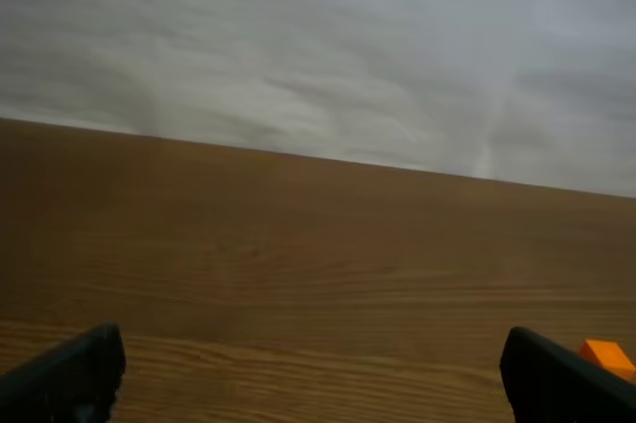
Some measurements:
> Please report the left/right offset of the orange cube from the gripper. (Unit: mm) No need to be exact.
Lining my fingers up with the orange cube takes a sideways move of 222 millimetres right.
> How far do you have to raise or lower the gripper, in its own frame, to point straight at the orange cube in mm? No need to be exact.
In end-effector coordinates, the vertical delta from the gripper's pointing axis to the orange cube is 166 millimetres down.
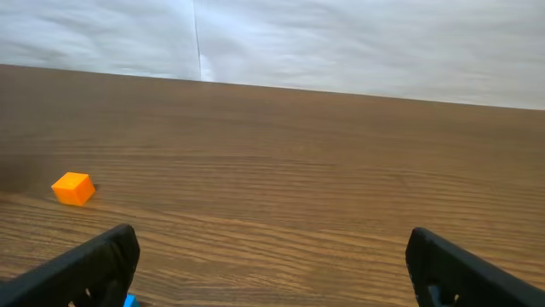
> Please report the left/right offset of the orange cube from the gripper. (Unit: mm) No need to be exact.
Lining my fingers up with the orange cube takes a sideways move of 223 millimetres left.
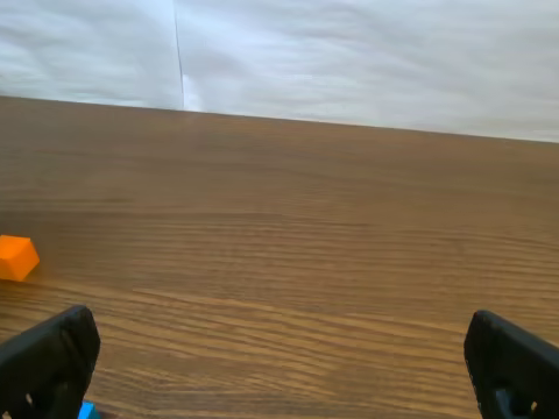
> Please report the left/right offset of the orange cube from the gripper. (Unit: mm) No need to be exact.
Lining my fingers up with the orange cube takes a sideways move of 223 millimetres left.
